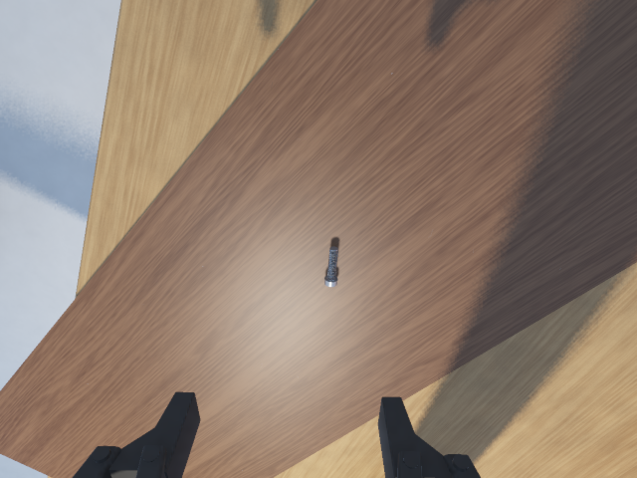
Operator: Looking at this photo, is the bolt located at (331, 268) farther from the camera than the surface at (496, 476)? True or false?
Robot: false
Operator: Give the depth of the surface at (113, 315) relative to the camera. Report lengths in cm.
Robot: approx. 28.9 centimetres
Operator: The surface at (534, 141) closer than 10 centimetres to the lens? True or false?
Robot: false
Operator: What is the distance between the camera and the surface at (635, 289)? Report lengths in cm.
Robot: approx. 26.2 centimetres
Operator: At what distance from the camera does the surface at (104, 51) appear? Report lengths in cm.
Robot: approx. 95.9 centimetres
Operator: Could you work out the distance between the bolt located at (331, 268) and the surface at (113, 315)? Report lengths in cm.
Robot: approx. 17.7 centimetres
